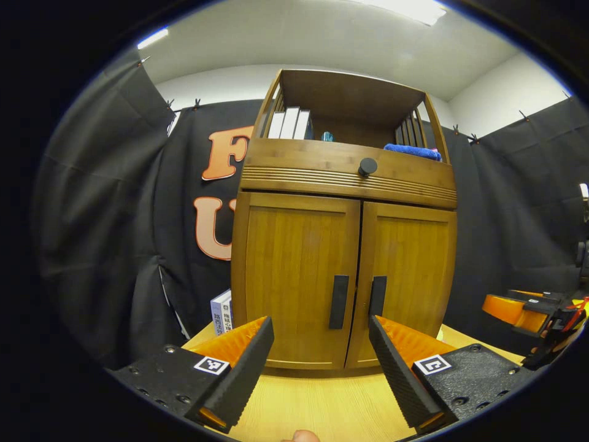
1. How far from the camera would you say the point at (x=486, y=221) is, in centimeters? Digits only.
74.9
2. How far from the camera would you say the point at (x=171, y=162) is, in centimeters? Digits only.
87.0
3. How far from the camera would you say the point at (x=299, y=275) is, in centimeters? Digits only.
40.7
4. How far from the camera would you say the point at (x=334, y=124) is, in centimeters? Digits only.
86.2
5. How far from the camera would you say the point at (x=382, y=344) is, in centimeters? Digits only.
9.8
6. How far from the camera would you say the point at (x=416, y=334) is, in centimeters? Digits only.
9.3
